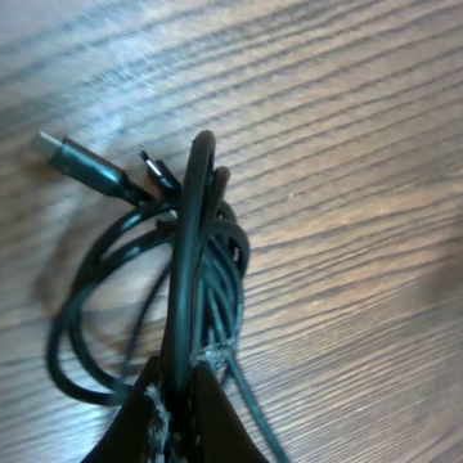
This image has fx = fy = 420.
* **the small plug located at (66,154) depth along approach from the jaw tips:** 7.7 centimetres.
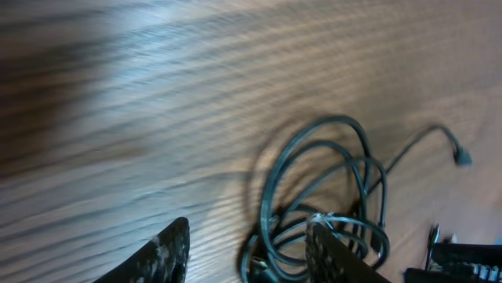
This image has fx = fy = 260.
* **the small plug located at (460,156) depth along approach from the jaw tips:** 21.7 centimetres.
